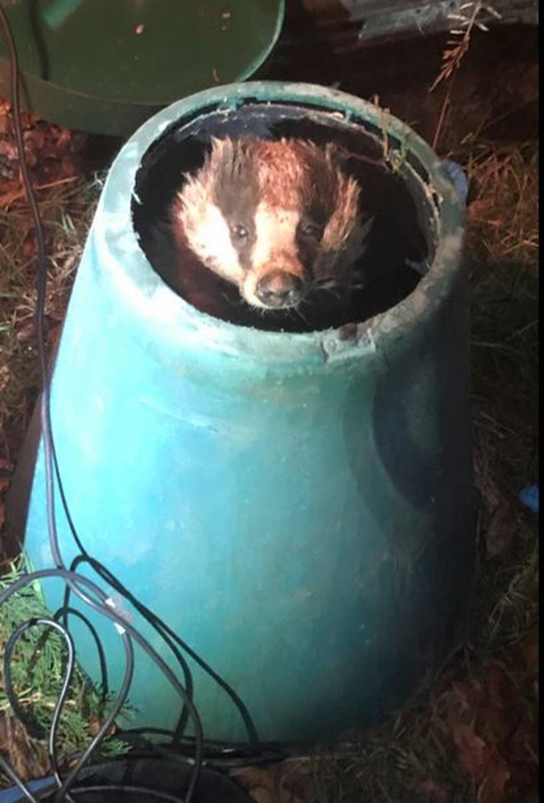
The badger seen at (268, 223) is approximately one foot in width.
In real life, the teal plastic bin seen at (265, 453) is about three feet long.
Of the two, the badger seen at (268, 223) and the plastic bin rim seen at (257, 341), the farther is the badger.
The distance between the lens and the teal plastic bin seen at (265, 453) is seven feet.
